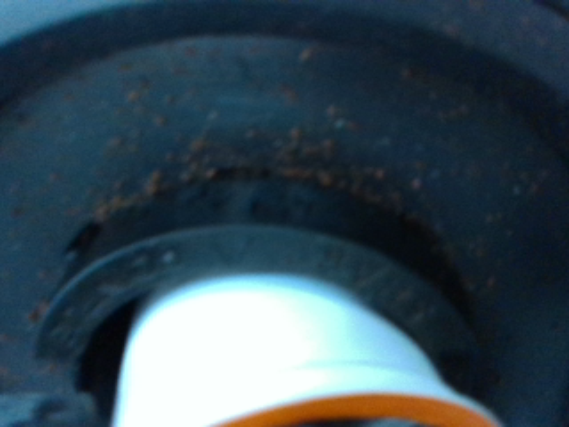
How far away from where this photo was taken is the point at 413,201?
0.063 meters

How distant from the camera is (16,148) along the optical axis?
0.201 feet

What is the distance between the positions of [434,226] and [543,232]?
13 mm

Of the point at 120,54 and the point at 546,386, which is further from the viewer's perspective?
the point at 546,386

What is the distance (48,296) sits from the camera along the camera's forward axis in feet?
0.245

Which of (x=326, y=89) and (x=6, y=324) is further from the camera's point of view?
(x=6, y=324)

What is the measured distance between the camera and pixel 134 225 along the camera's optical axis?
62mm

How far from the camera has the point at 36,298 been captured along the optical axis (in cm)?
7.5

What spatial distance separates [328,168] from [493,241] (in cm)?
2.2

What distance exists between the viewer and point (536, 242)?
6.6cm

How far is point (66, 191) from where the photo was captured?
6.5cm

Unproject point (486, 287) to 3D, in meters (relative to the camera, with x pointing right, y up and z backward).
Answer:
(0.025, -0.010, -0.070)

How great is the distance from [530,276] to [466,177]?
1.8 cm

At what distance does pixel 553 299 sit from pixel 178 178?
1.96 inches

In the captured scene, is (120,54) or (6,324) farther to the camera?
(6,324)

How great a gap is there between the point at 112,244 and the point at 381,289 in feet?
0.101

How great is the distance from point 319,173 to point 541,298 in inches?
1.34

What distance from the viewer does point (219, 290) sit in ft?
0.191

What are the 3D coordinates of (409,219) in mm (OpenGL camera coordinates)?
(14, -1, -64)

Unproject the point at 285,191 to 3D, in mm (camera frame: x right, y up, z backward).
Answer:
(-1, 2, -61)

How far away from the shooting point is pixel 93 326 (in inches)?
2.63
